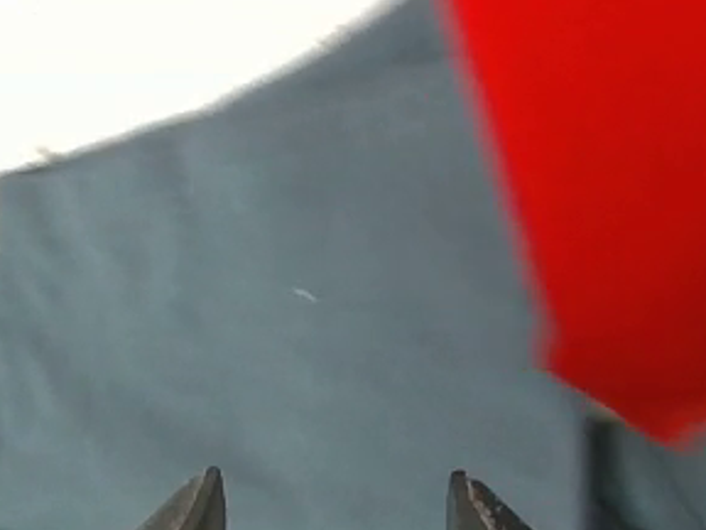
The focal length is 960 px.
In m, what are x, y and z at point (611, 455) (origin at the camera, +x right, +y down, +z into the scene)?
(0.064, 0.047, 0.233)

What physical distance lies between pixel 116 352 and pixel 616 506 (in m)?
0.153

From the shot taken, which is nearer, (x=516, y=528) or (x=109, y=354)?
(x=516, y=528)

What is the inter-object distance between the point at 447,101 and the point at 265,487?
0.113 m

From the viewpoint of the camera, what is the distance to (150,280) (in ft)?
0.942

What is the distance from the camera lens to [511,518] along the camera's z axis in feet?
0.401

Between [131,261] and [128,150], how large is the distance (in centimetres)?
3.4

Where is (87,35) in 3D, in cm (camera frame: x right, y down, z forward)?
(-9.0, -7.7, 33.3)

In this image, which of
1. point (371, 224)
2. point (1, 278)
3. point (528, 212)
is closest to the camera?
point (528, 212)

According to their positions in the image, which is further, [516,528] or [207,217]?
[207,217]

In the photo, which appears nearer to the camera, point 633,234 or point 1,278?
point 633,234

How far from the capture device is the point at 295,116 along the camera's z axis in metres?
0.275

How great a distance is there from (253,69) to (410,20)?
0.056 metres

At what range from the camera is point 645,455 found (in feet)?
0.754

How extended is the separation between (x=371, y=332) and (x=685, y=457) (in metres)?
0.084

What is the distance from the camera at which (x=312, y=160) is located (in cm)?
26.9

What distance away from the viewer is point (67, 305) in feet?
0.989

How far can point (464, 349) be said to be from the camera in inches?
9.40

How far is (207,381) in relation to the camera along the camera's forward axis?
274mm

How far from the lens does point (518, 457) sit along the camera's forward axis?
22.5cm

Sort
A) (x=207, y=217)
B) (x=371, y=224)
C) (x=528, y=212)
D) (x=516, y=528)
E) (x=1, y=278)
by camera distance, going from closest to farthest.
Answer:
(x=516, y=528) → (x=528, y=212) → (x=371, y=224) → (x=207, y=217) → (x=1, y=278)

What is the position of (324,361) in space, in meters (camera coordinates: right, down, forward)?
(-0.008, 0.026, 0.259)

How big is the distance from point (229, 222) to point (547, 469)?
0.379 feet
